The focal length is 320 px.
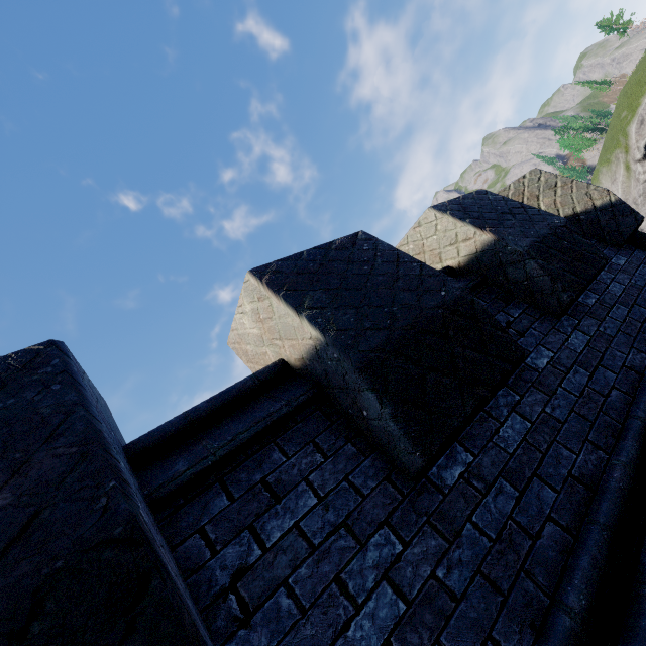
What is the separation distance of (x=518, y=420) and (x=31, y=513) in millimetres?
2715

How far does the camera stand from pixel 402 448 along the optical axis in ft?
6.02

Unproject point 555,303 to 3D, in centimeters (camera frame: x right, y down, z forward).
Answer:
(232, -20, 322)

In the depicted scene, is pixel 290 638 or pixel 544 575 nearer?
pixel 290 638

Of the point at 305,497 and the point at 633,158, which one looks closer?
the point at 305,497

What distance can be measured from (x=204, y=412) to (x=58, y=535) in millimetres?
1030

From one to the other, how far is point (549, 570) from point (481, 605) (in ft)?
1.43

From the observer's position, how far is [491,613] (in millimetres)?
1504

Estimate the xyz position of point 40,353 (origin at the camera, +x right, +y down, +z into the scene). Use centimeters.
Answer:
(-149, 16, 170)

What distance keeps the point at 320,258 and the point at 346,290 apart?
460mm

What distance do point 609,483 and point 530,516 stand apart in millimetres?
605

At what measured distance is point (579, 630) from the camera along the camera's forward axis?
1450 millimetres

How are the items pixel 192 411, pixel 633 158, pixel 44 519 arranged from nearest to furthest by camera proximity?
pixel 44 519
pixel 192 411
pixel 633 158

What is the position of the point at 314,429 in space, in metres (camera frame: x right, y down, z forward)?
(-0.06, 0.69, 2.11)

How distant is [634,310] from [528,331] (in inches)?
61.1

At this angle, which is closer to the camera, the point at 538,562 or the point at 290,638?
the point at 290,638

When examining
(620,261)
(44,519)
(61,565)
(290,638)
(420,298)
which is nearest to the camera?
(61,565)

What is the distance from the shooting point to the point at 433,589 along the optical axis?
60.9 inches

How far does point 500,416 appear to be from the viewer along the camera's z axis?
2332 millimetres

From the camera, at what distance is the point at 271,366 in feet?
8.14

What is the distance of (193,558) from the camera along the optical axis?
5.06 ft

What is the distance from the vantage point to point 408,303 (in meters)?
2.35

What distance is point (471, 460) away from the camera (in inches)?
80.9
